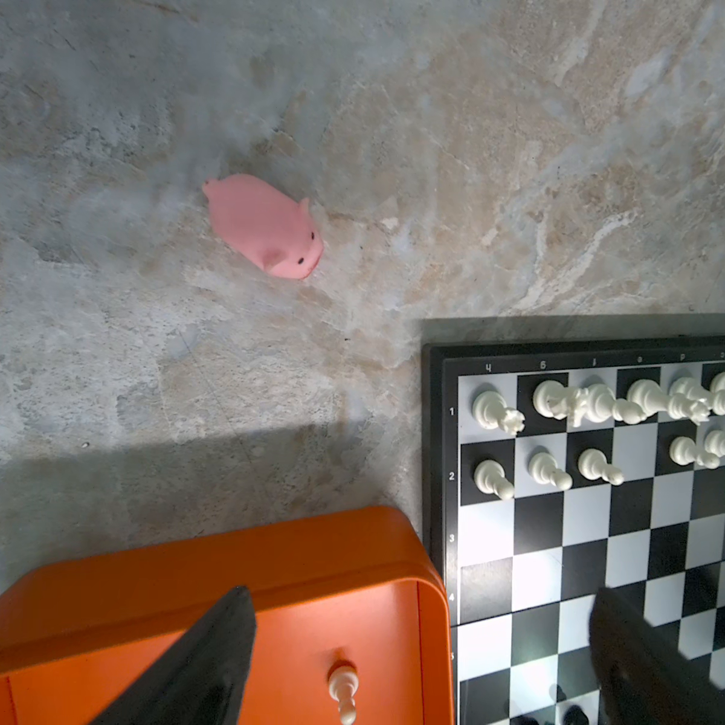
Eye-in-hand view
> Which side of the photo is the white pawn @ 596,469 not on, right or left?
left
> Rotate the picture 90 degrees clockwise. Does the pink pig toy end up below or above the white pawn?
above
> Would nudging the camera rightward bring the board @ 684,537 closer to the middle of the view?
yes
> A curtain is raised over the photo from its bottom edge. Which of the pink pig toy or the white pawn gets covered first?
the white pawn
> From the camera's view, does the pink pig toy add to the count of things on the gripper's right side?
no
> In OpenGL-style texture coordinates with v = 0 at the bottom of the image, which has the smaller v, the pink pig toy or the white pawn?
the white pawn
